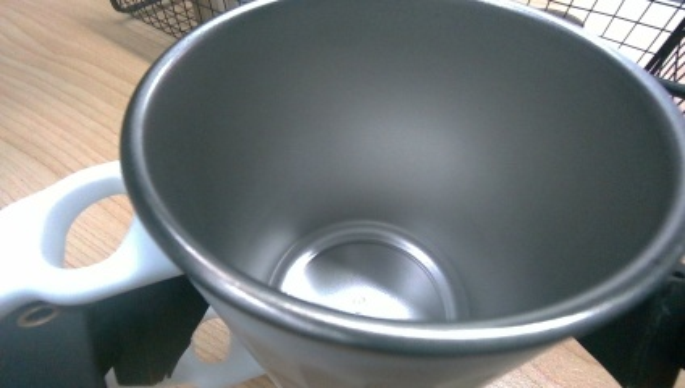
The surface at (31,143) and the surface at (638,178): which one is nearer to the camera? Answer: surface at (638,178)
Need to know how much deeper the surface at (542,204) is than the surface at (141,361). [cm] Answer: 2.1
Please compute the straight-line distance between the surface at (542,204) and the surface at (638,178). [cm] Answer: 2.4
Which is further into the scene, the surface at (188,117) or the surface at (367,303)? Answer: surface at (367,303)
